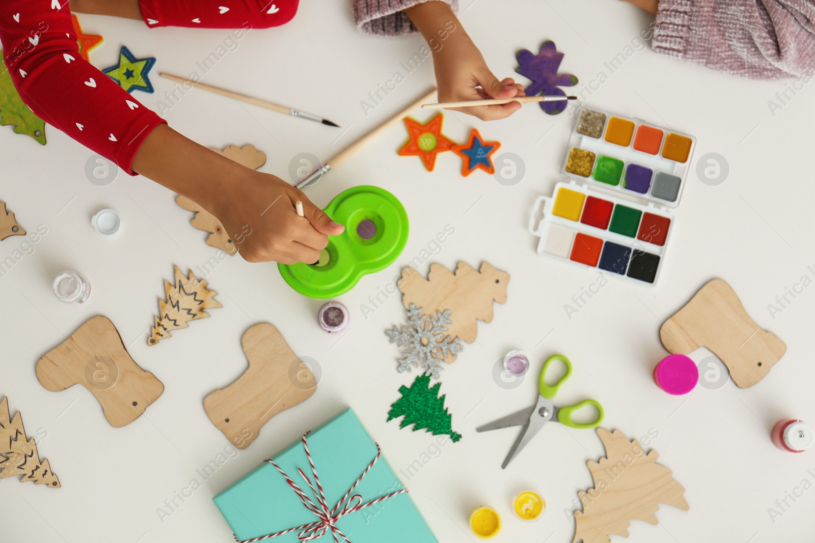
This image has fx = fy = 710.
width of the paintbrush @ (249, 99) = 0.7 centimeters
object length the paintbrush @ (249, 99) = 18.8 centimeters
line length the green plastic palette @ (354, 244) to the paintbrush @ (249, 99) = 18.5 centimeters
